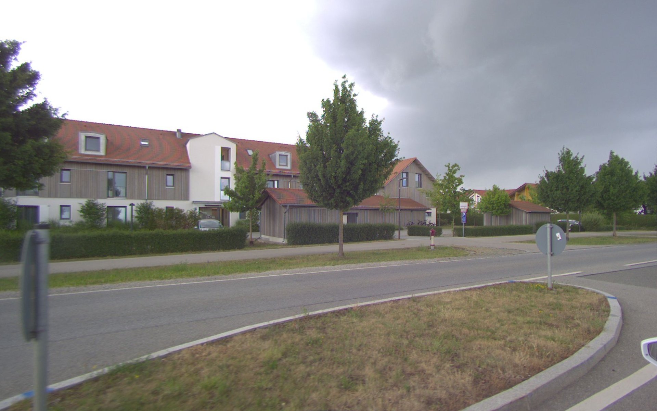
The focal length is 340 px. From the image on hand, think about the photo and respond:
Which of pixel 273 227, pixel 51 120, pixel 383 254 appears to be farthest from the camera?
pixel 273 227

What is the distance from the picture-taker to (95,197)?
26682mm

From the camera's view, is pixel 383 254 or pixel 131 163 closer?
pixel 383 254

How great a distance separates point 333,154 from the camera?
13.2m

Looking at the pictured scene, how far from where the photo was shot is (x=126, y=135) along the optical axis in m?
31.6

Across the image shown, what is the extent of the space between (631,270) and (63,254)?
1980 cm

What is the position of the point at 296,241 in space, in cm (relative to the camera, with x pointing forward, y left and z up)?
(1920, 194, -185)

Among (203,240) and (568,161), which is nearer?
(203,240)

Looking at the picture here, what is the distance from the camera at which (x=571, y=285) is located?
6.35 m

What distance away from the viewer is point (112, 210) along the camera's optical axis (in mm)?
29096

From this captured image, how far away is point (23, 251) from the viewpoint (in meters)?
14.1

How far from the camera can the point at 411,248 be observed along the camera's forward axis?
16.8 metres

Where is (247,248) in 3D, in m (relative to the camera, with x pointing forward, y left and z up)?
(16.11, 4.01, -1.87)

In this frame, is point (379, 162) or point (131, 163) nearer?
point (379, 162)

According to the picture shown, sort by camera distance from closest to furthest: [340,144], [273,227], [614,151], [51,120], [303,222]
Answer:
[51,120]
[340,144]
[303,222]
[273,227]
[614,151]

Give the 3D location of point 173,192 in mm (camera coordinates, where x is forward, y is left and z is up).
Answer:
(31164, 14597, 1350)

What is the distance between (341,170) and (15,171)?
379 inches

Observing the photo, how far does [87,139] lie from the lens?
28.2 m

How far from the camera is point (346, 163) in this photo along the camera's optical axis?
13.3m

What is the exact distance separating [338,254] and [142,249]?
9554 mm

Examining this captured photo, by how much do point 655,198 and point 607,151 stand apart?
402 inches

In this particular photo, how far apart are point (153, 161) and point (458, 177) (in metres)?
26.2

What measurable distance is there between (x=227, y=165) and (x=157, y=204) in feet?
25.9
